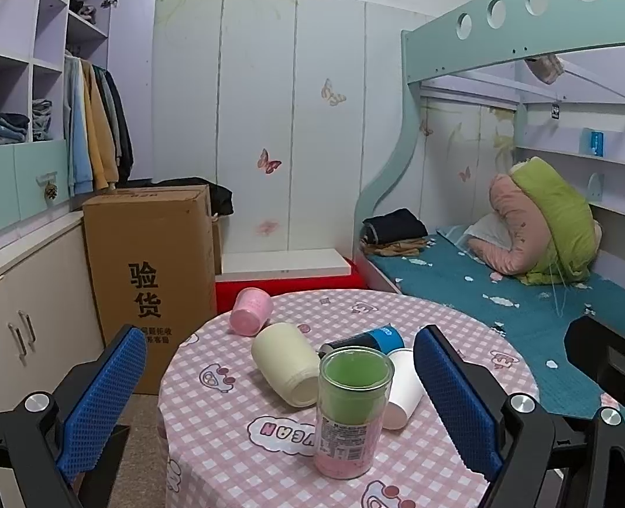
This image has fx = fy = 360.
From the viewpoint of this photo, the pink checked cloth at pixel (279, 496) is 292 millimetres away.
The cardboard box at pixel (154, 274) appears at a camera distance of 1153 millimetres.
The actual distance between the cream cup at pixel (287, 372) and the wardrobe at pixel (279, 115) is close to 1579 millimetres.
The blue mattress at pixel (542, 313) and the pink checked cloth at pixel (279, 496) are 1269 millimetres apart.
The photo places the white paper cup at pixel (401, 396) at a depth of 374 millimetres.
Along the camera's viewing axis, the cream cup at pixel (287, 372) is 407 millimetres out.
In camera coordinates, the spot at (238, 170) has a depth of 1780 millimetres.
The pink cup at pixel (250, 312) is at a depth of 569 millimetres.
